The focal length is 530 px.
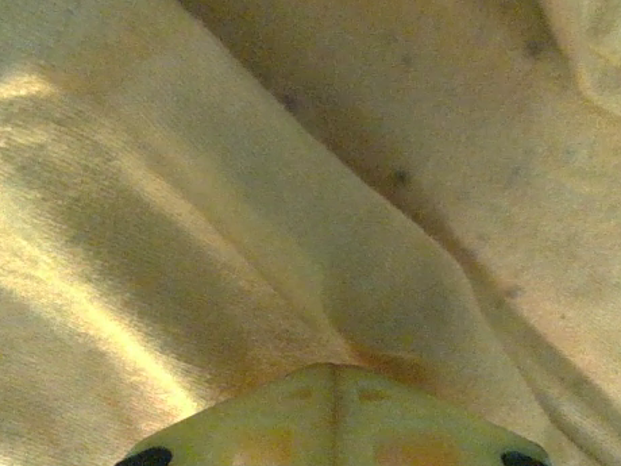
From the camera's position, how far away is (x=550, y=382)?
0.102m

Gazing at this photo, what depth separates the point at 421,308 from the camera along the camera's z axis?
87mm

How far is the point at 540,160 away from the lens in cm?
8.7

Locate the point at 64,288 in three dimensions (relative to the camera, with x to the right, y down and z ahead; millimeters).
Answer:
(-41, 9, 90)

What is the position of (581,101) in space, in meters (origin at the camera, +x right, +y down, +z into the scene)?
(0.044, -0.021, 0.083)

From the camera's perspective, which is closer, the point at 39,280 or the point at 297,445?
the point at 297,445

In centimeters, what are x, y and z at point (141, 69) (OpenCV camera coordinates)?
(-2.5, -2.4, 7.8)

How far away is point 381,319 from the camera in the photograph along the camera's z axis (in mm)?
87

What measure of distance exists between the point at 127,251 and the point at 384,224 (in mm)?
42

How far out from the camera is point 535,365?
100mm

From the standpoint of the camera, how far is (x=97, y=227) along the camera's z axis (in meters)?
0.086

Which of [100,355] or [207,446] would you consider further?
[100,355]

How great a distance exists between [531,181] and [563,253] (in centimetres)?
1.5

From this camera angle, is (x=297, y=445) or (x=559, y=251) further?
(x=559, y=251)

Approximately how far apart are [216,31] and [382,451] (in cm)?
6.5

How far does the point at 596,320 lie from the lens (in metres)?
0.097

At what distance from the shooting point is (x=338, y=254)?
84 mm

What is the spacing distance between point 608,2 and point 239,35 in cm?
5.8

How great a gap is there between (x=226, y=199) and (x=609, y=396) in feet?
0.274

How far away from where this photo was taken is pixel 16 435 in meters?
0.099
